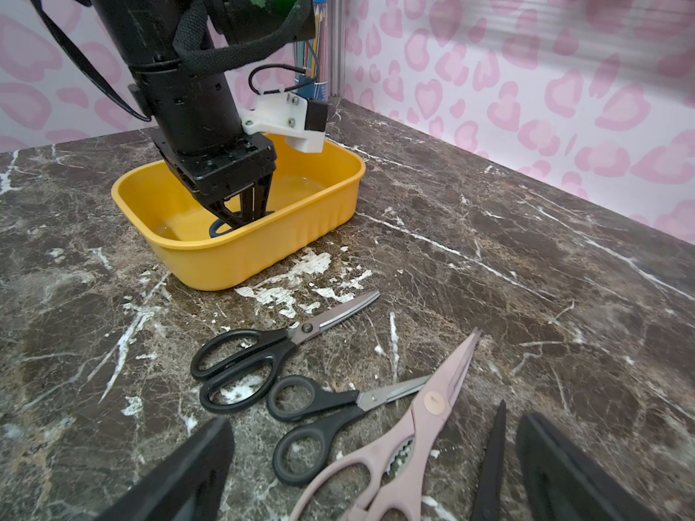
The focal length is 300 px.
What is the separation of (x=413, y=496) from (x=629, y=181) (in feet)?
1.81

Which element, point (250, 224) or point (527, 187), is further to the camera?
point (527, 187)

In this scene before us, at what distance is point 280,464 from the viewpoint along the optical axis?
0.19 m

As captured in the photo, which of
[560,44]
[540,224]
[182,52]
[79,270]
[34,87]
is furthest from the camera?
[34,87]

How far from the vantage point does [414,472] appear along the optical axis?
0.611 feet

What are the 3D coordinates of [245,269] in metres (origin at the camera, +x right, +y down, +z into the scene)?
(-0.096, 0.008, 0.297)

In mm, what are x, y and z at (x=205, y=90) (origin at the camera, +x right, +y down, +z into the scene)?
(-94, -106, 209)

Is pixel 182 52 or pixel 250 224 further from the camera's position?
pixel 250 224

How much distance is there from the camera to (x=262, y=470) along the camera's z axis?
0.640 ft

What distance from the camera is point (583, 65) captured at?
438mm

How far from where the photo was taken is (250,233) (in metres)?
0.28

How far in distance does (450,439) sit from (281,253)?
221 mm

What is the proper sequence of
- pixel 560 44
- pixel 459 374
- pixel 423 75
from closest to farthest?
pixel 459 374, pixel 560 44, pixel 423 75

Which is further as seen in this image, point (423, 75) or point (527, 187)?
point (423, 75)

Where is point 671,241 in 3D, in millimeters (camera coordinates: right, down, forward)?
(462, -25, 391)

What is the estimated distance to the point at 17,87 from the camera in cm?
49.6

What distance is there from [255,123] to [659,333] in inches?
16.68

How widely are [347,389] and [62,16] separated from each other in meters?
0.67

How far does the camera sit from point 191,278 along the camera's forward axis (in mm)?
285

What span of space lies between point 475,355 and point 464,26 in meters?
0.58

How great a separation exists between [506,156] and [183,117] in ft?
1.86

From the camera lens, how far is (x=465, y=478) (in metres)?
0.19

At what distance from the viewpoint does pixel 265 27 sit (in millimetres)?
197
